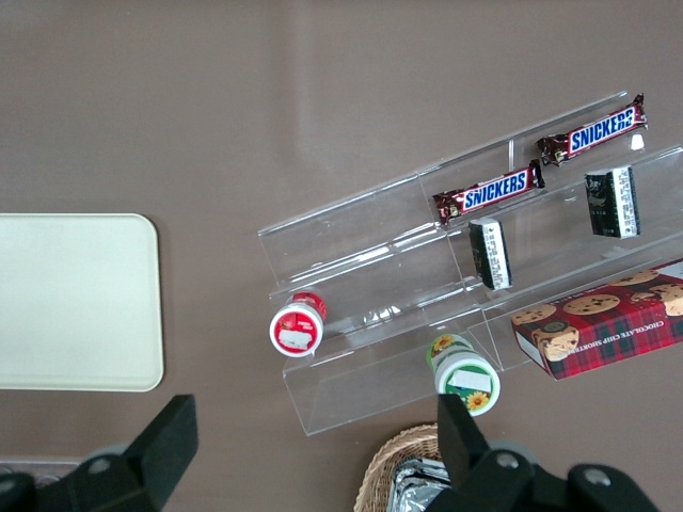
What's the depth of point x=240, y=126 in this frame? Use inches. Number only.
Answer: 22.4
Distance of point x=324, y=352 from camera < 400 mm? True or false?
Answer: false
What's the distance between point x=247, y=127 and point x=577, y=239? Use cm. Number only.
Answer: 46.8
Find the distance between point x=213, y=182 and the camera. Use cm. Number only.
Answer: 57.8
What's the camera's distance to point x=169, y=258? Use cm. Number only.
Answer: 59.4
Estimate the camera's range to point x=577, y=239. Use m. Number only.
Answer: 0.570
